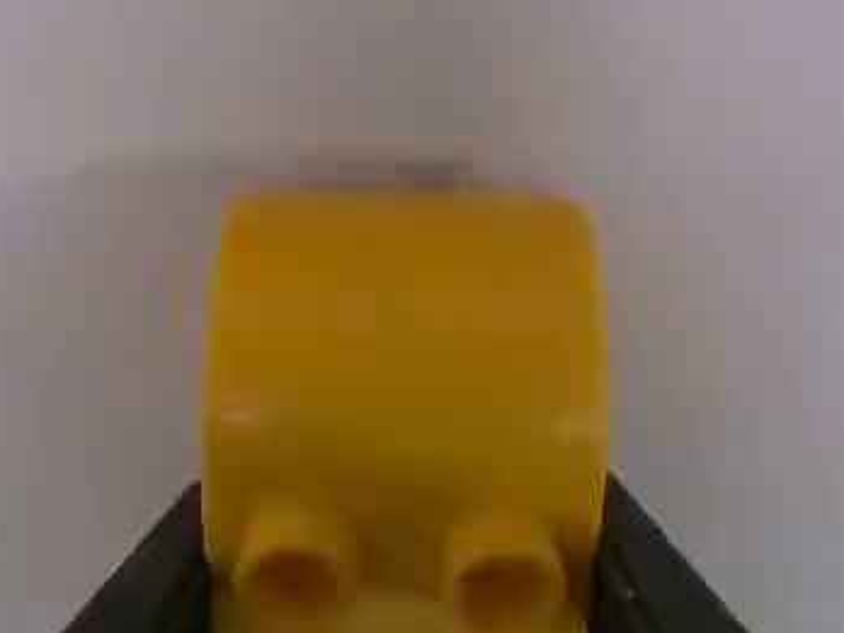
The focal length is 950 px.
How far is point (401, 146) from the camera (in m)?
0.096
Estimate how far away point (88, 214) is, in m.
0.098
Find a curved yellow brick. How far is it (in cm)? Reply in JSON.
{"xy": [406, 321], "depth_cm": 7.7}
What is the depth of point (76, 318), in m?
0.101
